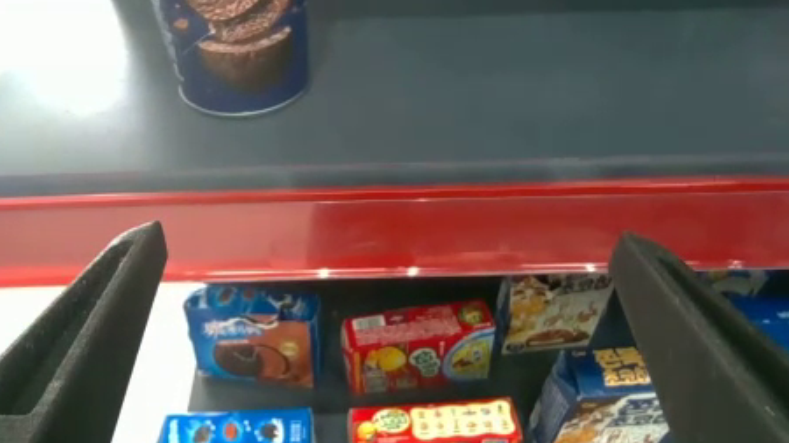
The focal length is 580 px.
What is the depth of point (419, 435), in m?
0.490
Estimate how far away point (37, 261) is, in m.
0.244
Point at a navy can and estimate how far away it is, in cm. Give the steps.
Location: (235, 28)
Edges: (165, 37), (305, 37)
Span in the image = 305 − 165 = 140 px
Physical span ≈ 6.1 cm
Distance from the camera = focal length × physical span / span in the image = 580 × 6.1 / 140 = 25.3 cm
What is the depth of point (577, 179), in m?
0.238
